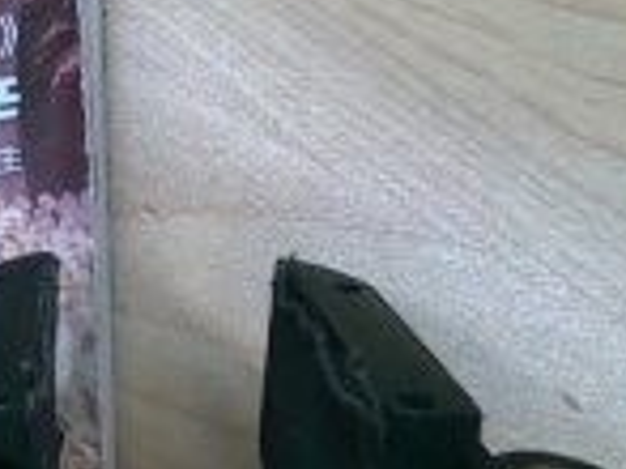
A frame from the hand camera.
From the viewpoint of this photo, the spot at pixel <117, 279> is 12.3 cm away.
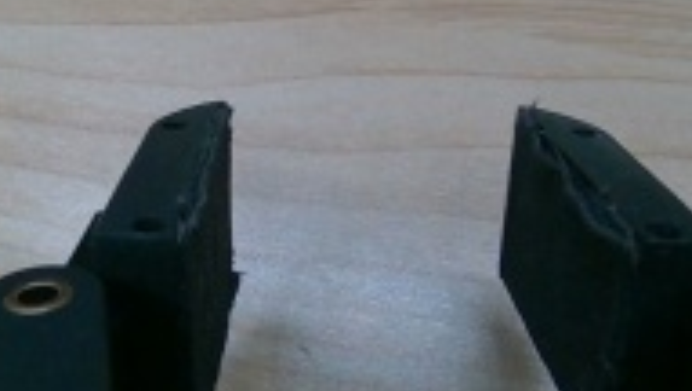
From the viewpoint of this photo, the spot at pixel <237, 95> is 14.1 cm away.
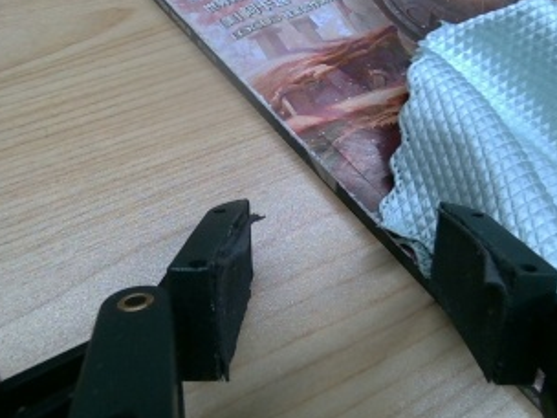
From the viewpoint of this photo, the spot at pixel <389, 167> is 12.5 cm away.
